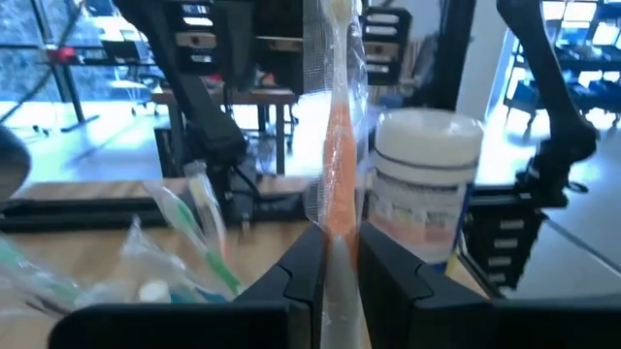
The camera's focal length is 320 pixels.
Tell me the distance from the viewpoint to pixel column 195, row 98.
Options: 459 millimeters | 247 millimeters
459 millimeters
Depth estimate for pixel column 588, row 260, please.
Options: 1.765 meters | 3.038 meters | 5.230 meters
1.765 meters
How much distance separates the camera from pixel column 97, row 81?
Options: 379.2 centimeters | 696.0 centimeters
379.2 centimeters
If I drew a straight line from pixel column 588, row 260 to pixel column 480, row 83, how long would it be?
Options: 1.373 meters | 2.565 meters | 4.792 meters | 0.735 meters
2.565 meters
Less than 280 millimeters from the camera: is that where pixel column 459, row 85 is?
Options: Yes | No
No
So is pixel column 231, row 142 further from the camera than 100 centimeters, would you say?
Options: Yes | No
No
